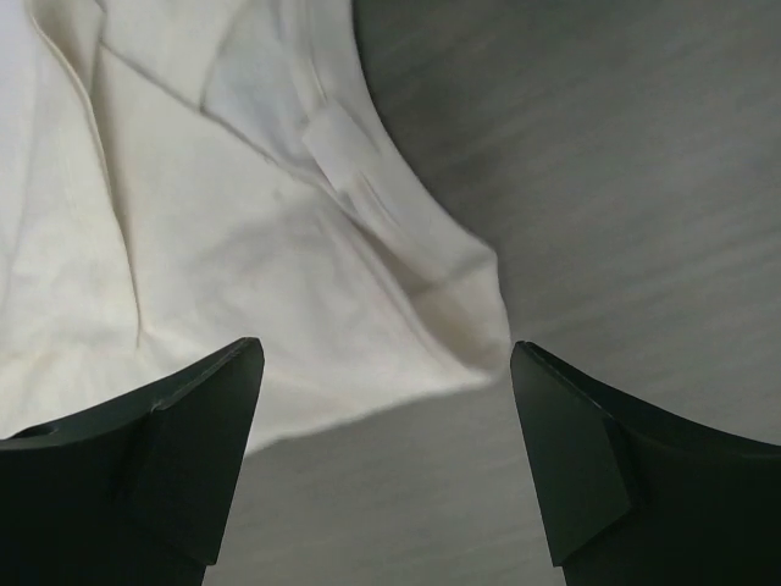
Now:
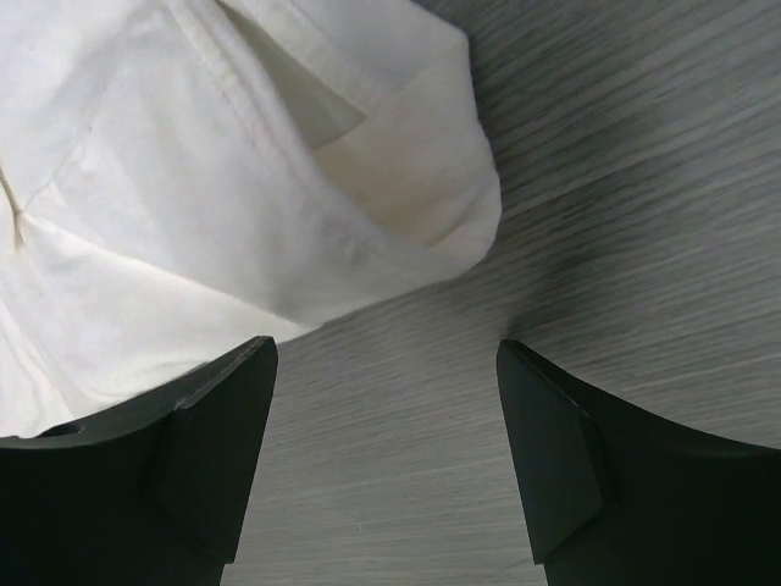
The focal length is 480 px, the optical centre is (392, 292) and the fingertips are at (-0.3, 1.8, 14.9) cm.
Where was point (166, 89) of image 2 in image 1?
[319, 273]
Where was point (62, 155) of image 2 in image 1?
[209, 293]
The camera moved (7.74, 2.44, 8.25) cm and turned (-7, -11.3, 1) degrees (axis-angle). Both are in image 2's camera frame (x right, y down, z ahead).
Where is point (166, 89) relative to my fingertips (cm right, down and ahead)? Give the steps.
Match in image 1: (319, 273)
Lens distortion: small
Without the rotation = (319, 273) rotated by (7, 11.3, -1) degrees = (413, 214)
Disparity in x = 413 - 166 = 247 px
Pixels from centre = 413 - 392 = 21 px
Depth = (focal length * move right - pixels from centre * move ahead) / disparity = (480 * 7.74 - 21 * 8.25) / 247 = (3715.2 - 173.25) / 247 = 3541.95 / 247 = 14.3 cm
Right of the camera ≈ -6.9 cm
Down from the camera ≈ -6.2 cm
From the fingertips = (right, down, depth) - fingertips = (-6.9, -6.2, 14.3) - (-0.3, 1.8, 14.9) = (-6.6, -8.0, -0.6) cm
Between the fingers? no
